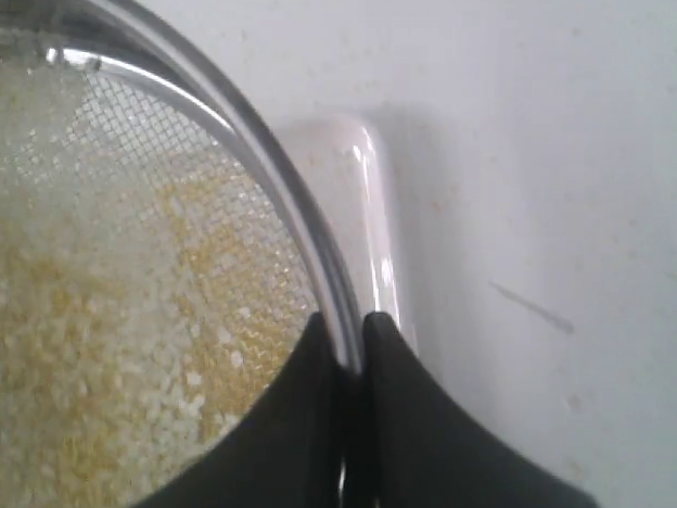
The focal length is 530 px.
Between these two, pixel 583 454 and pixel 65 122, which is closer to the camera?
pixel 65 122

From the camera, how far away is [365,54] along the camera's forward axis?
0.860 ft

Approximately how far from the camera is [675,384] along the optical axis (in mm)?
194

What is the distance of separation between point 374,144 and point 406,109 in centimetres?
2.4

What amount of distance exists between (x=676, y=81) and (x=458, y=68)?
89mm

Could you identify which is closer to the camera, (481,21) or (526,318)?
(526,318)

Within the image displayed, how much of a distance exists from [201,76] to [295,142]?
15.8 cm

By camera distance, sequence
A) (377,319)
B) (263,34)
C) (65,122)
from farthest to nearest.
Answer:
(263,34) > (65,122) > (377,319)

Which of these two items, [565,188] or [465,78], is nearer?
[565,188]

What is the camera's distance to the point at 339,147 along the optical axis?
24.9cm

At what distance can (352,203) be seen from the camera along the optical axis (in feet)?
0.789

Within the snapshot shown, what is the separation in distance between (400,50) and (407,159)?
0.191 ft

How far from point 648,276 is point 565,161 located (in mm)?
55

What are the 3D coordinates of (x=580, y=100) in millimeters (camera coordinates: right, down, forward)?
(103, -65, 227)

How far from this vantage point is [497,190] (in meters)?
0.227

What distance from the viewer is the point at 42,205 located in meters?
0.157

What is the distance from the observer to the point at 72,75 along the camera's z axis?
0.470 ft

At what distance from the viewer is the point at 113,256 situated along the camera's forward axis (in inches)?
6.16

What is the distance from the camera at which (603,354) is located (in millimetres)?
202

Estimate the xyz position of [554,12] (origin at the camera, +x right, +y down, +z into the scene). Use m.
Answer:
(0.098, -0.110, 0.241)

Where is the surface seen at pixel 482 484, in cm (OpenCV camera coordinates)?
(1.7, 2.7, 6.4)

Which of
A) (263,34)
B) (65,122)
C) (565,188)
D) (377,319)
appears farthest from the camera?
(263,34)
